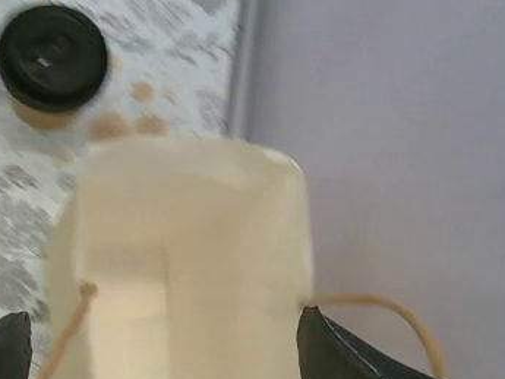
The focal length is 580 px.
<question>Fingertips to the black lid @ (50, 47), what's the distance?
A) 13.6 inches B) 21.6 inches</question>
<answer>A</answer>
